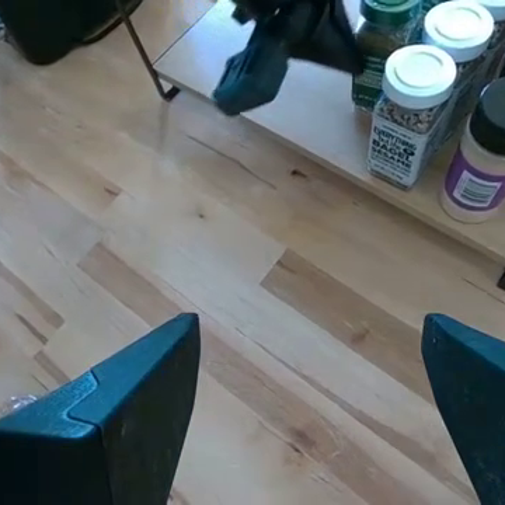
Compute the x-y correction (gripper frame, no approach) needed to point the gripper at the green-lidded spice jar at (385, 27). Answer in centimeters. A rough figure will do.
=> right by 7 centimeters / up by 9 centimeters
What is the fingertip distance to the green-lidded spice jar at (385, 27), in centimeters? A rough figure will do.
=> 29 centimeters
